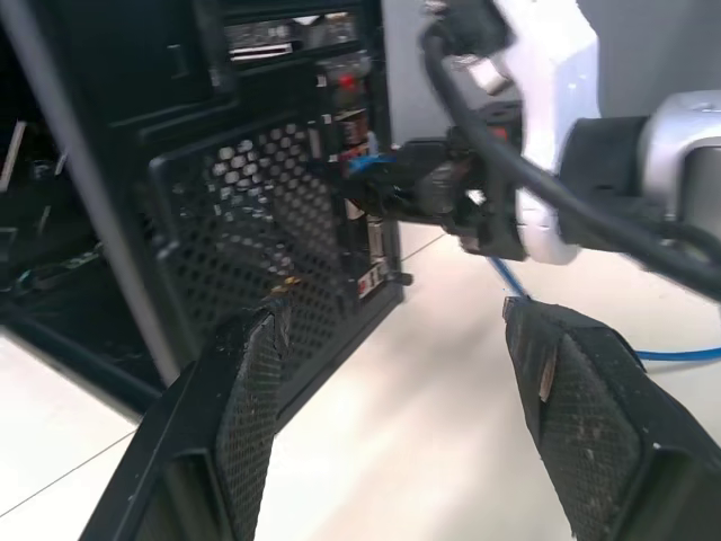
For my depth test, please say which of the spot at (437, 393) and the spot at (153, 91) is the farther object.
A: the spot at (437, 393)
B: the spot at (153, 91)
A
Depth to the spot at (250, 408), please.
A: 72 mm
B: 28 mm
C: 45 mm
A
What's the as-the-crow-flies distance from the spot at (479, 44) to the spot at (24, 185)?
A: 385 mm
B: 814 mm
A
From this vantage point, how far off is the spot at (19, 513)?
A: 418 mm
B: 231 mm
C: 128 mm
B
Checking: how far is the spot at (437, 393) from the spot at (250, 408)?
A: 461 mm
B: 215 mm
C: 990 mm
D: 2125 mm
B
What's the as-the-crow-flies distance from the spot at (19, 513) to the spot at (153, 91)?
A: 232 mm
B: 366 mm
A
